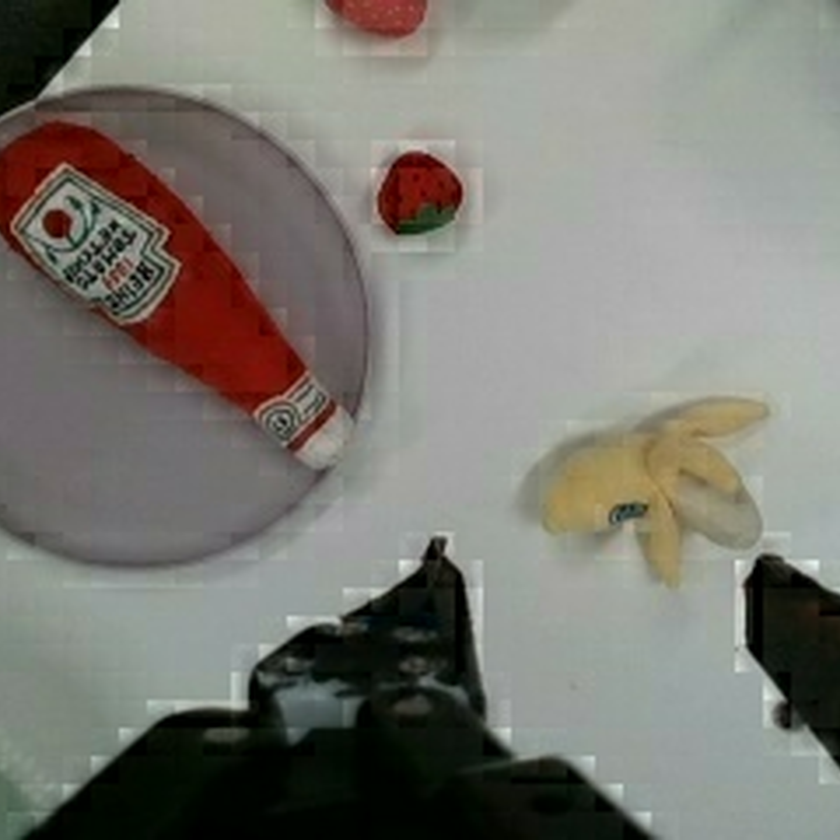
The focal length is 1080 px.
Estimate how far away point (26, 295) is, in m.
0.581
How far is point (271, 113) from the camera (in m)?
0.579
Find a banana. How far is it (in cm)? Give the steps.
Pixel: (649, 488)
Edges: (636, 425), (682, 561)
Size in pixels = sqrt((682 - 636)^2 + (561 - 425)^2) = 144 px
Actual size ≈ 7.8 cm
Depth = focal length * actual size / size in pixels = 1080 * 7.8 / 144 = 58.5 cm
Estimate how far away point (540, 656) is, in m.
0.588
